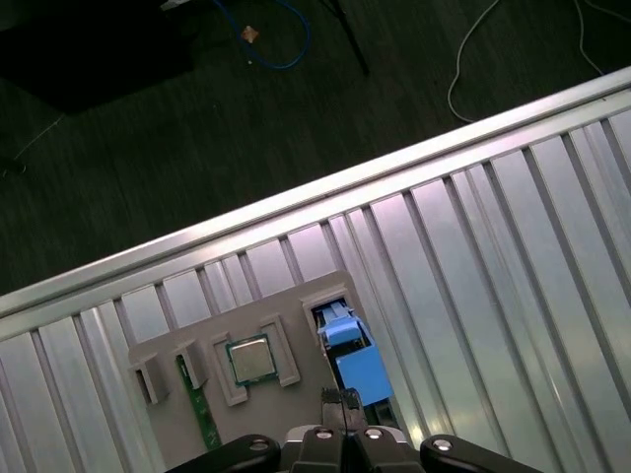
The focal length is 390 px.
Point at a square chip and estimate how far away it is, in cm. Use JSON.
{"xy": [250, 357], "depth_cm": 32.6}
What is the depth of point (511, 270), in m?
0.35
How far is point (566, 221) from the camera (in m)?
0.35
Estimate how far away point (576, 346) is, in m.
0.35
